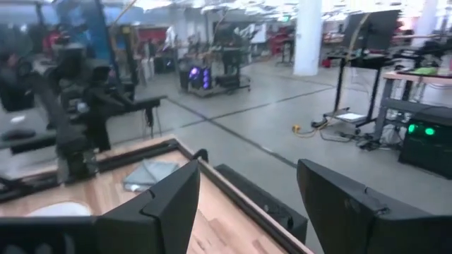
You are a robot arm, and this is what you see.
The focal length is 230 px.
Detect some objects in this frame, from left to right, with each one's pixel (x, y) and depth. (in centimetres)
- white plate: [64, 209]; 63.9 cm
- gray folded cloth: [148, 173]; 78.7 cm
- white pillar: [179, 22]; 495.4 cm
- black rolling cart: [289, 42]; 569.0 cm
- white pillar: [308, 25]; 513.2 cm
- black monitor: [377, 32]; 254.9 cm
- black rolling cart: [377, 32]; 254.9 cm
- metal workbench: [388, 103]; 242.1 cm

